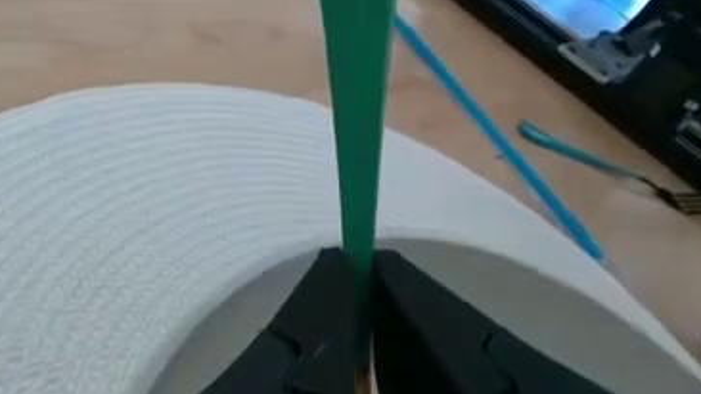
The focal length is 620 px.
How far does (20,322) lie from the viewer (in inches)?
6.43

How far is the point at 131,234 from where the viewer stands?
20.3 cm

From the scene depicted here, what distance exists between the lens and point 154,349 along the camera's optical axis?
0.585 feet

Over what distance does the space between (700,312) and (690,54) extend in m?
0.237

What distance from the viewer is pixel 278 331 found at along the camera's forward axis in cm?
7.5

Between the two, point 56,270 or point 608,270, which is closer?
point 56,270

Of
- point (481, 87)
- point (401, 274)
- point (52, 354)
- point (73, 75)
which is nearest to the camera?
point (401, 274)

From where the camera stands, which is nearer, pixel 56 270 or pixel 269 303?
pixel 56 270

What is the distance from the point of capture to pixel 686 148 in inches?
19.55

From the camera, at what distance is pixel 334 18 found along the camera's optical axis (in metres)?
0.083

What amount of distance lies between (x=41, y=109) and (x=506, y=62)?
385 millimetres

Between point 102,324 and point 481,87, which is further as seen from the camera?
point 481,87

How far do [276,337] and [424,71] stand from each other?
14.43 inches

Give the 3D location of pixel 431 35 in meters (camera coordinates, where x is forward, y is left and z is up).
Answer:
(0.475, -0.061, 0.124)

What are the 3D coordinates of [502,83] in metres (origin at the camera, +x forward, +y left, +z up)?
(0.473, -0.113, 0.086)

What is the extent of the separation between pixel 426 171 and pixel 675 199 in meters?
0.237

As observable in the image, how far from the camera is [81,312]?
174 millimetres

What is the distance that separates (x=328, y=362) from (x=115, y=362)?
0.123m

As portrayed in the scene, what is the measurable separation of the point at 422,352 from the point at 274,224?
6.64 inches

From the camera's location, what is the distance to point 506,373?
0.219 feet

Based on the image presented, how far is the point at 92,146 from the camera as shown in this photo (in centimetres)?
22.1

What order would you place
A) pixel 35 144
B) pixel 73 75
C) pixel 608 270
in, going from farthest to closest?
pixel 608 270 → pixel 73 75 → pixel 35 144

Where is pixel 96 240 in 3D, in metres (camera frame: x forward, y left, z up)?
(0.194, 0.082, -0.014)
